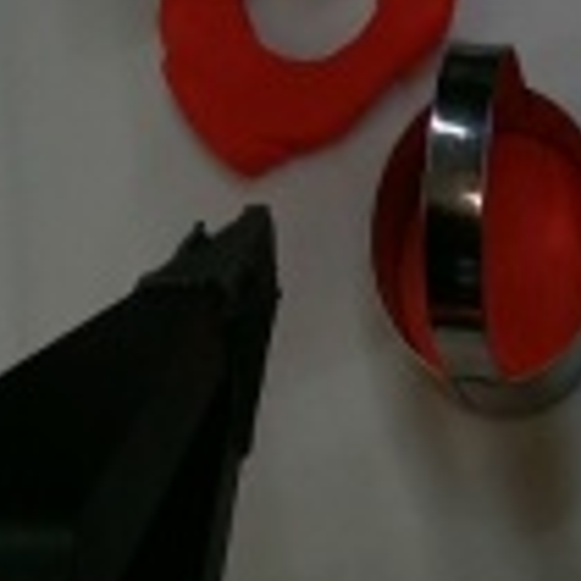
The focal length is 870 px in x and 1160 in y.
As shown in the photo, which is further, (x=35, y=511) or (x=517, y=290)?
(x=517, y=290)

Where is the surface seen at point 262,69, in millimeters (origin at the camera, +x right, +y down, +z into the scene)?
(-8, -49, 255)

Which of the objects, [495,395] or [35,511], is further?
[495,395]

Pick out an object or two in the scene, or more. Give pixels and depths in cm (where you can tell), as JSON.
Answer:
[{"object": "round metal cutter", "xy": [489, 240]}, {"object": "excess", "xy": [279, 8], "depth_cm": 26.1}]

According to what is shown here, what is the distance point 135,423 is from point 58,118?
0.681ft

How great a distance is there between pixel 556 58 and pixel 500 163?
0.036 m

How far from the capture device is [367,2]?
250mm

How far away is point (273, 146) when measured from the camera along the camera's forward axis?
0.247 m

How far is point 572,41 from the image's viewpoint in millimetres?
223

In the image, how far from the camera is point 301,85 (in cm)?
24.8

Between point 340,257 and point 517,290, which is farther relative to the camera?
point 340,257

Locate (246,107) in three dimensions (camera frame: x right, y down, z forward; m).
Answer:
(-0.013, -0.040, 0.253)

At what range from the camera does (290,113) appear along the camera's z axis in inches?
9.74

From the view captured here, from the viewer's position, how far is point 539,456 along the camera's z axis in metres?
0.205

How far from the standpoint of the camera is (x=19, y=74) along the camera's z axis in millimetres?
292

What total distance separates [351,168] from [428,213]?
0.085 meters

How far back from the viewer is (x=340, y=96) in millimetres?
243

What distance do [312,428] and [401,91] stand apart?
7.3 cm
